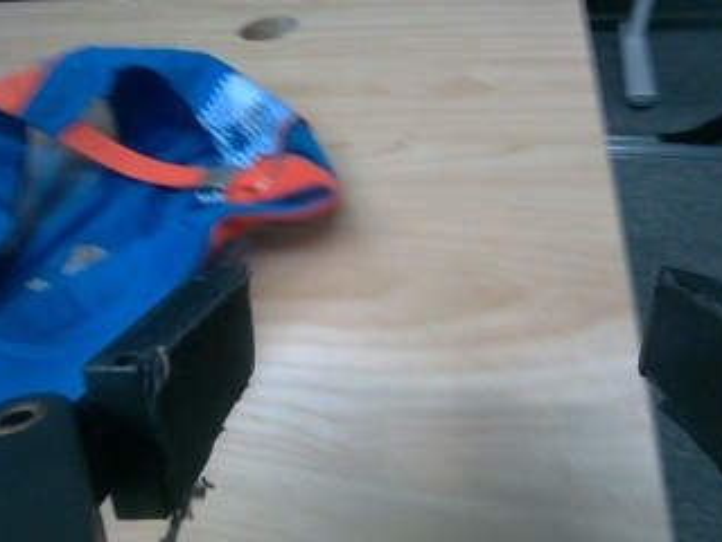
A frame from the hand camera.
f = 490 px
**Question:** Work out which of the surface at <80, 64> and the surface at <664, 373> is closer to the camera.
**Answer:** the surface at <664, 373>

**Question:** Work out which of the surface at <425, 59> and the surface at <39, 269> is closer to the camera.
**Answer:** the surface at <39, 269>

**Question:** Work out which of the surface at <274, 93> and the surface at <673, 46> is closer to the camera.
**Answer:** the surface at <274, 93>

